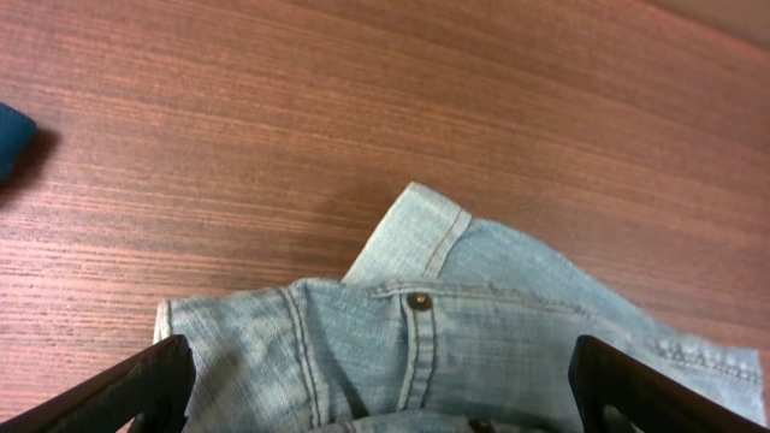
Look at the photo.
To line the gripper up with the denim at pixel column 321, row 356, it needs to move 0.021 metres left.
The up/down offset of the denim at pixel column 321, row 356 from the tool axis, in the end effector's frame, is 0.030 metres down.
